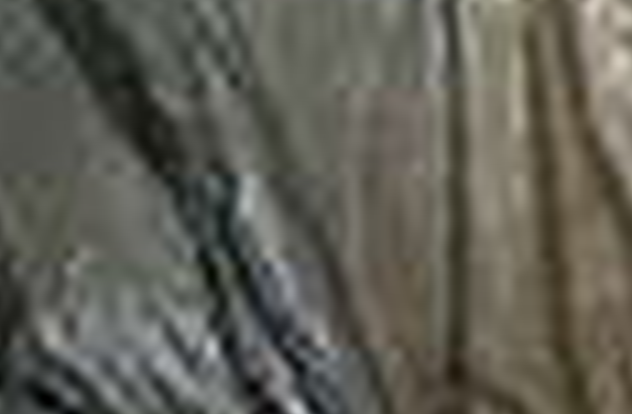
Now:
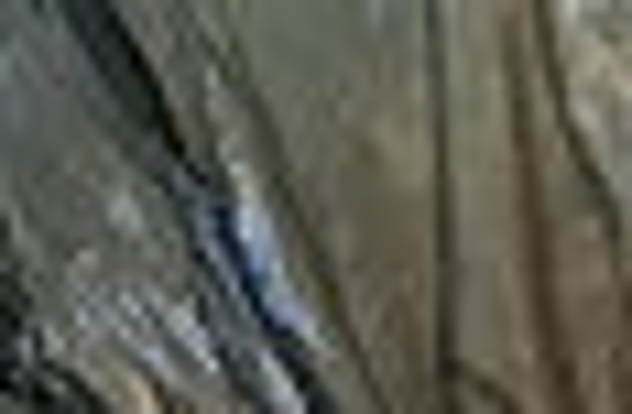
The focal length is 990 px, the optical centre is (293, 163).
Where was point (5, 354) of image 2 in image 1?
moved
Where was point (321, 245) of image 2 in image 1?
moved
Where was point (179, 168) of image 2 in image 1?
moved
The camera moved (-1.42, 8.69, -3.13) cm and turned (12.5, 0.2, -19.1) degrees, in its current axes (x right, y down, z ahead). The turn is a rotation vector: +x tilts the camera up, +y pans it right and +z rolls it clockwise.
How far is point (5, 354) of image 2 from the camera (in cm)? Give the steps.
Match in image 1: it moved, so can't triangulate
Estimated depth ≈ 14.1 cm
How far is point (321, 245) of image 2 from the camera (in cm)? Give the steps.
Match in image 1: it moved, so can't triangulate
Estimated depth ≈ 12.7 cm
